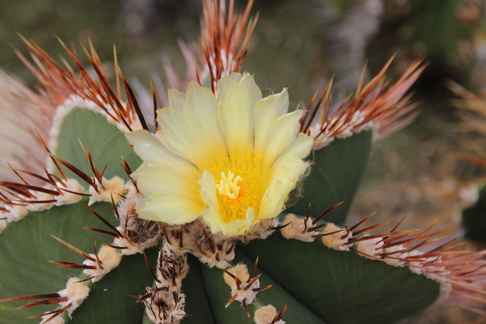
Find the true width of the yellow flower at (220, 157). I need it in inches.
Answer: 2.7 inches
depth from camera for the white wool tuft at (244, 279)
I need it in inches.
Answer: 10.5 inches
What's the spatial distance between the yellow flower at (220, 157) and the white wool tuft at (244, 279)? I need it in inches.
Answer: 2.1 inches
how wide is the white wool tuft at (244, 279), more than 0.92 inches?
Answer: No
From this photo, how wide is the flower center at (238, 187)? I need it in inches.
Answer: 1.0 inches
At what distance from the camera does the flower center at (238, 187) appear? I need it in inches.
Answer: 10.2 inches
